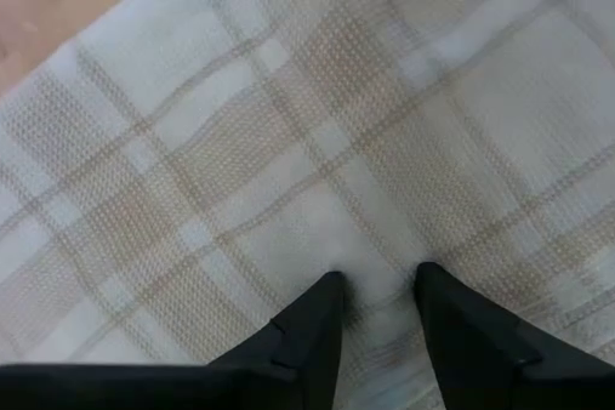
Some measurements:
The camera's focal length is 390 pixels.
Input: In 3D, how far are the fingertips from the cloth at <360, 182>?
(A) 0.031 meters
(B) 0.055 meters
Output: A
